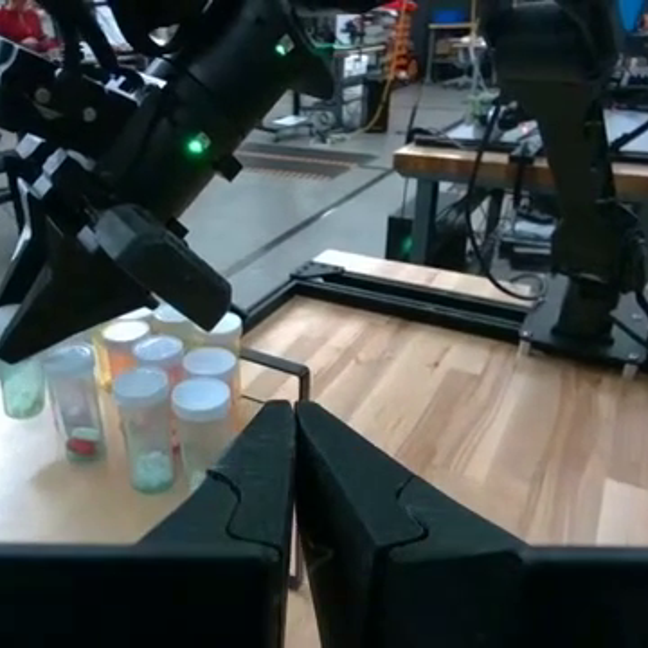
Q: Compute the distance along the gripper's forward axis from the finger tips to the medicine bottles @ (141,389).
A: 14.6 centimeters
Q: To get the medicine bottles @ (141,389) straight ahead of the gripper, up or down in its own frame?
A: down
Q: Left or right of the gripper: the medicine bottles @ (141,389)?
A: left
